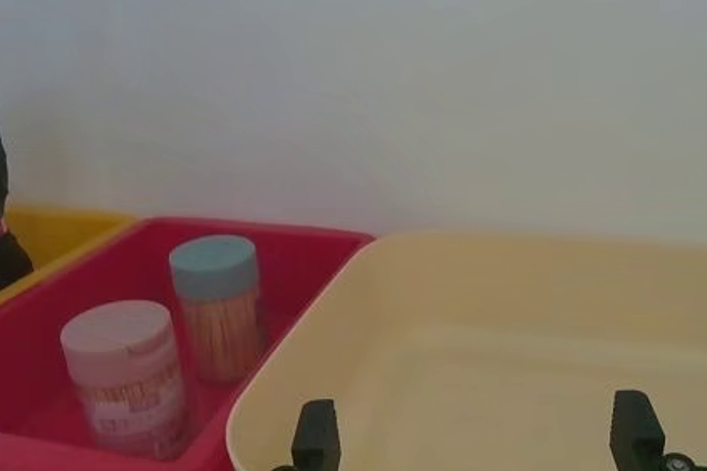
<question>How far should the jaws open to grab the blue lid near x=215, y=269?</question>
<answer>4.8 centimetres</answer>
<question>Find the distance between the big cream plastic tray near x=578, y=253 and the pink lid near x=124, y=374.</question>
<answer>26.9 centimetres</answer>
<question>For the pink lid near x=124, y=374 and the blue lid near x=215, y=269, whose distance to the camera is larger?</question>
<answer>the blue lid</answer>
